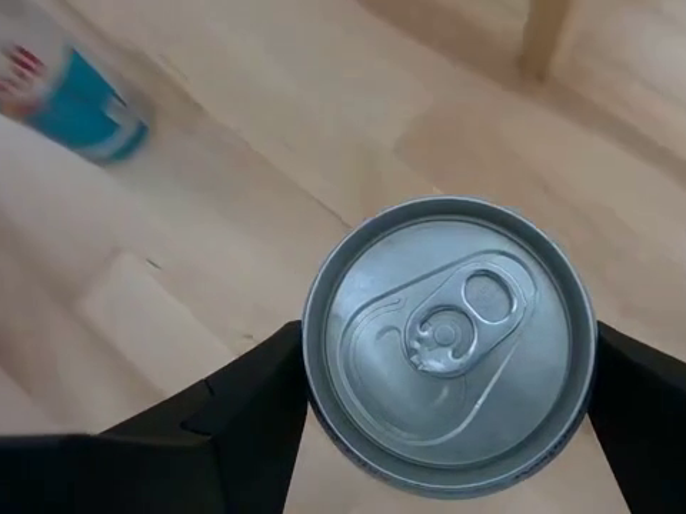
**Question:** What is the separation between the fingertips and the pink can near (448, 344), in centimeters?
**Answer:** About 1.8 cm.

